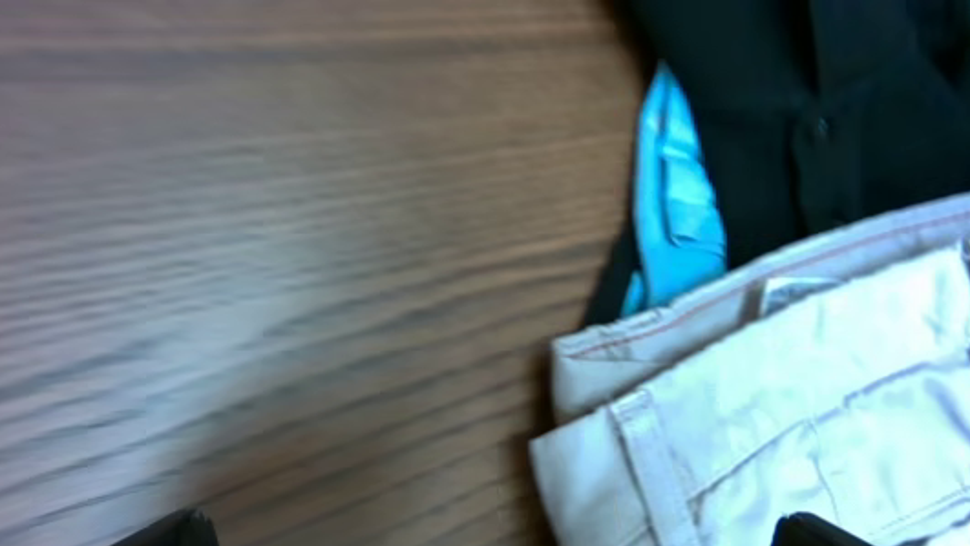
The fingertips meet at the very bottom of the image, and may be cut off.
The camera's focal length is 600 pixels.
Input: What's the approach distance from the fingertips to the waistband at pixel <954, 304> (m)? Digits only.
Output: 0.114
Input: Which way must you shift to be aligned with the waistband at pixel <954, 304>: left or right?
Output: right
